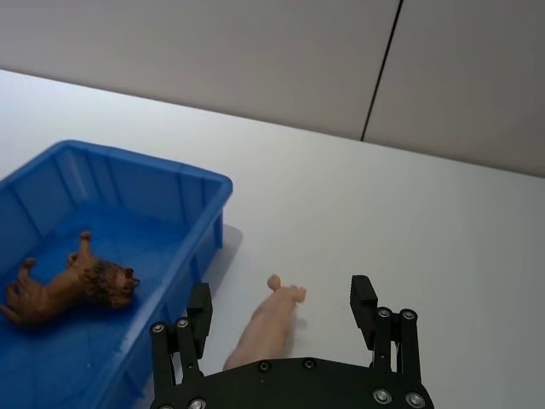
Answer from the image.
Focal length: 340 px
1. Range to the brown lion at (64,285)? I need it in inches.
9.9
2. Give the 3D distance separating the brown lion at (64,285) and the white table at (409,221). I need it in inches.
13.5
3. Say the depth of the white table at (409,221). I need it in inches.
15.0
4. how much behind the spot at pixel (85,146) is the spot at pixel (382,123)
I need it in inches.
6.7
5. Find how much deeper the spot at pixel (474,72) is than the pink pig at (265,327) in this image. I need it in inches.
7.7
